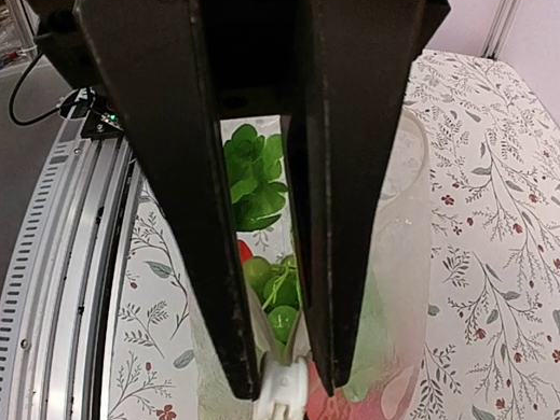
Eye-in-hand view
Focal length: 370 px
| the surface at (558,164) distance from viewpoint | 48.9 centimetres. |
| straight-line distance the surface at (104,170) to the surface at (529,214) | 57.4 centimetres. |
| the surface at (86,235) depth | 38.6 centimetres. |
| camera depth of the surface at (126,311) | 33.5 centimetres. |
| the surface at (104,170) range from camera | 44.5 centimetres. |
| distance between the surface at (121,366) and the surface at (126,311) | 5.7 centimetres. |
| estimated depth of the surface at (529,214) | 42.2 centimetres. |
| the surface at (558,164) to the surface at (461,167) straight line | 21.4 centimetres. |
